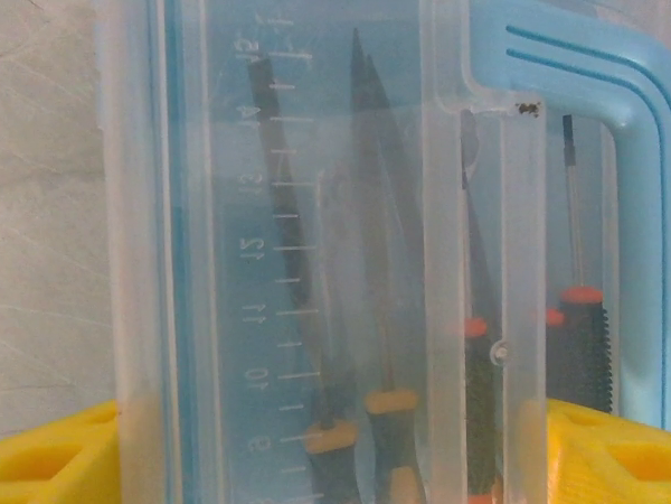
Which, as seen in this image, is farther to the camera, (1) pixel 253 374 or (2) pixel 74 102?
(2) pixel 74 102

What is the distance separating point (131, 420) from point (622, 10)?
0.925 ft

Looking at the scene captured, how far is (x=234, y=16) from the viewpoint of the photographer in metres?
0.091

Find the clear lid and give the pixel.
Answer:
[276,211]

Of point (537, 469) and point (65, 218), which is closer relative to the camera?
point (537, 469)

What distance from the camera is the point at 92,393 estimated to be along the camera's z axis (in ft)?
0.550

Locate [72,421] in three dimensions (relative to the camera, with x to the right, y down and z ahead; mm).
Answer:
(-47, 31, 78)

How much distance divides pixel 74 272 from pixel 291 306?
115mm

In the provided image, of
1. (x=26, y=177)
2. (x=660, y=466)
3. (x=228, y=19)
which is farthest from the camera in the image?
(x=26, y=177)

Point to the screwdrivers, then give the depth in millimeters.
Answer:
(375, 267), 96 millimeters

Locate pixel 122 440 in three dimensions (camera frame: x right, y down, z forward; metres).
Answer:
(-0.037, 0.032, 0.074)

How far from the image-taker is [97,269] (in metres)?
0.167

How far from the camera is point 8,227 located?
0.159 m

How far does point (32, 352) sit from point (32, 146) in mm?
76

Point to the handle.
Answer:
(645, 211)

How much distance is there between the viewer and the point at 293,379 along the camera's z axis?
0.294ft

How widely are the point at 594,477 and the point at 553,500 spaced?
0.017 m

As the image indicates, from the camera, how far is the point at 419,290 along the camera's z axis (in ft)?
0.311

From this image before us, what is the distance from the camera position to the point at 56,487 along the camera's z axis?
0.060m

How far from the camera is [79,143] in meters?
0.164
